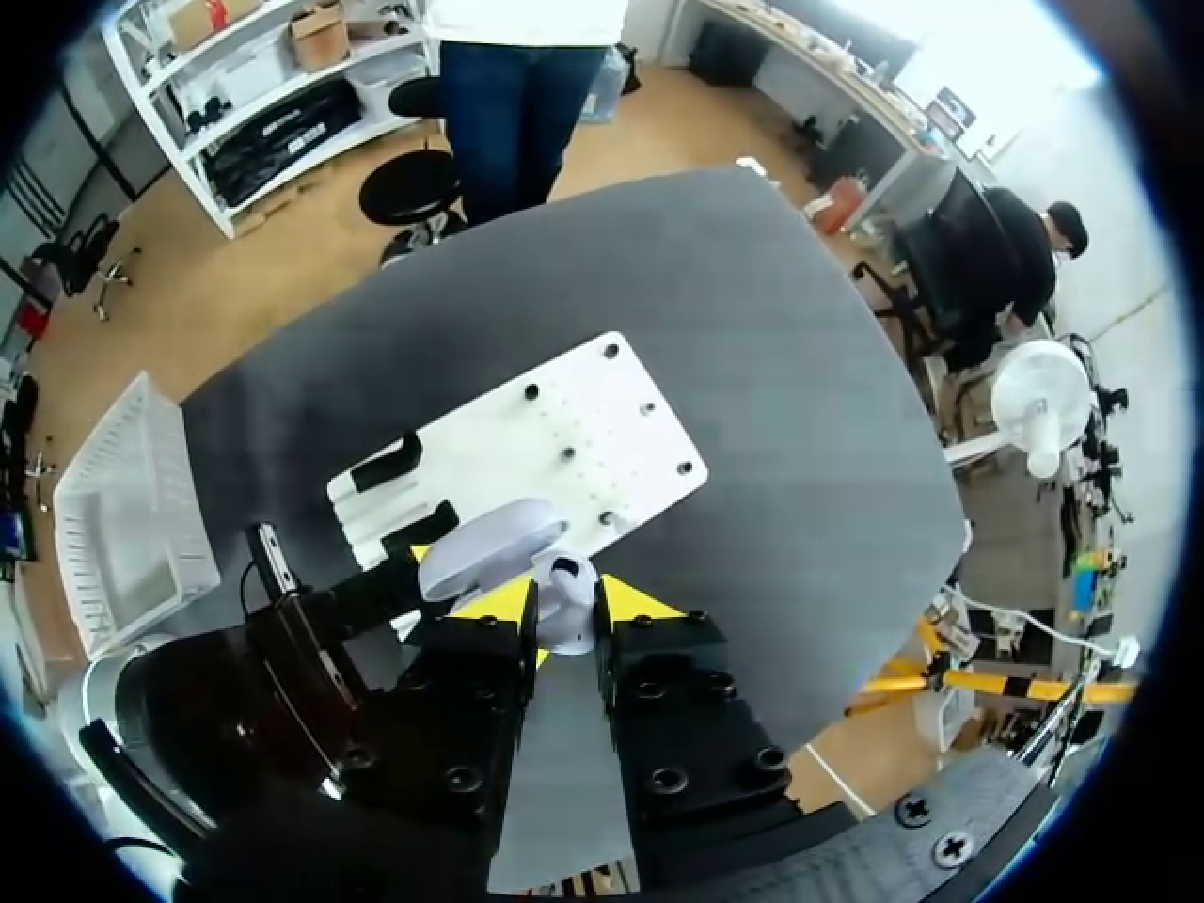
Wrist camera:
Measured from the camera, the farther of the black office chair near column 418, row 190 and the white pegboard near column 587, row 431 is the black office chair.
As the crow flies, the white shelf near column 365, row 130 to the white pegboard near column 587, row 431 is 190.6 centimetres.
